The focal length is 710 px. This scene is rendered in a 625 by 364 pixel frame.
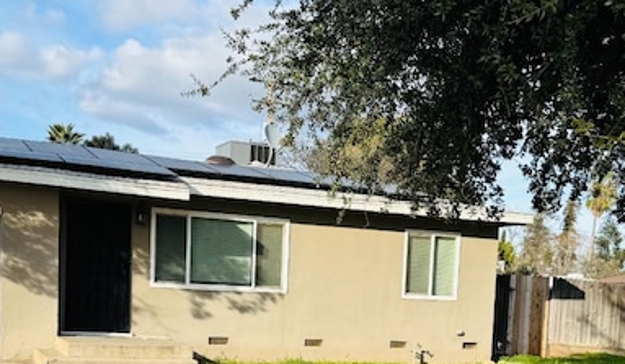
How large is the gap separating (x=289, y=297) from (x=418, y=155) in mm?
7008

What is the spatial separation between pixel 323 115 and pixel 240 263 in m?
6.69

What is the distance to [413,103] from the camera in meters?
6.03

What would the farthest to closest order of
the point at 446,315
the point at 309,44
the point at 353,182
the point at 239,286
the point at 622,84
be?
the point at 446,315
the point at 239,286
the point at 353,182
the point at 309,44
the point at 622,84

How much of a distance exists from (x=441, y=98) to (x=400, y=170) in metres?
1.21

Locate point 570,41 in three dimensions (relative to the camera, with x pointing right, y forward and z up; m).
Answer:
(1.62, 4.74, 0.89)

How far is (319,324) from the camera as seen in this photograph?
13.3 meters

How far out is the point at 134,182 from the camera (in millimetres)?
11004

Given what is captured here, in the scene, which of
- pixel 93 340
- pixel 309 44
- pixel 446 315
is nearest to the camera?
pixel 309 44

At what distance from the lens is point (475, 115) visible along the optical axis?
596cm

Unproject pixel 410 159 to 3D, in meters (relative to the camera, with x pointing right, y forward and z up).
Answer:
(0.87, 6.56, 0.20)

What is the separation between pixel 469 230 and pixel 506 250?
22.9 metres

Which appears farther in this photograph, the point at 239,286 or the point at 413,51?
the point at 239,286

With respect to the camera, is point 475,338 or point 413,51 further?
point 475,338

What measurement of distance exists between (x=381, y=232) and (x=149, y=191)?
4920 mm

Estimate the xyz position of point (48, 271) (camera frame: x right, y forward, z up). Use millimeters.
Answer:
(-3995, 10429, -1361)

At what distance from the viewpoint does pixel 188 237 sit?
12.1 metres

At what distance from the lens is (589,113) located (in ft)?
18.4

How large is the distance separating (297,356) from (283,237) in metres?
2.20

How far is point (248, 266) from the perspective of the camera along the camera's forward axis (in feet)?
41.3

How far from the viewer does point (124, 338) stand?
11.0m

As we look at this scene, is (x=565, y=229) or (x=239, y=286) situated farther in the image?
(x=239, y=286)

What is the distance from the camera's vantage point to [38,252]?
10.4 meters
